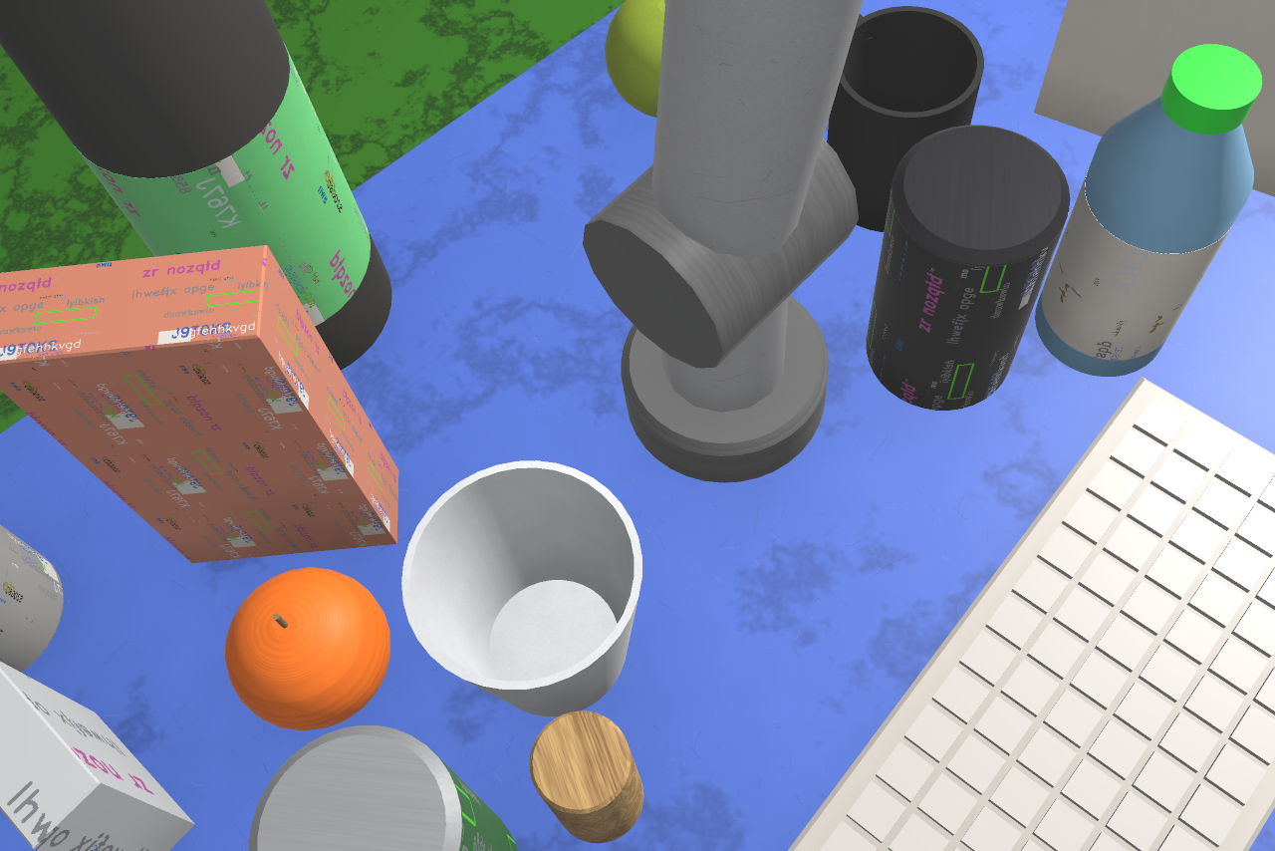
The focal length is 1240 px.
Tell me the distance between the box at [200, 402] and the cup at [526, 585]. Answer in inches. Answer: 6.5 in
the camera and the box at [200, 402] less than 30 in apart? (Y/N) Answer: Y
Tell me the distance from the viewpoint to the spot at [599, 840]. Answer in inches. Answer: 18.8 in
